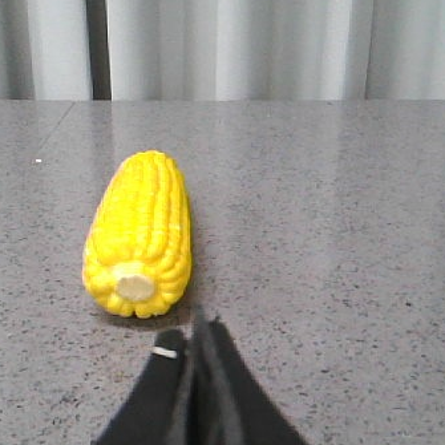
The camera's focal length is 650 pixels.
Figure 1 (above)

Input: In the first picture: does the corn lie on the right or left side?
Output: left
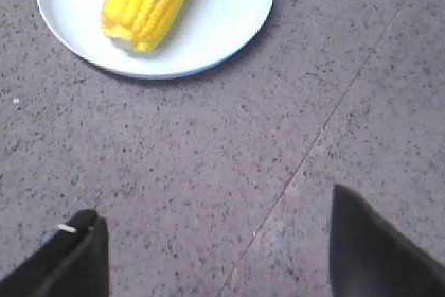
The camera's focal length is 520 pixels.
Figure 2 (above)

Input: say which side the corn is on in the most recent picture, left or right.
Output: left
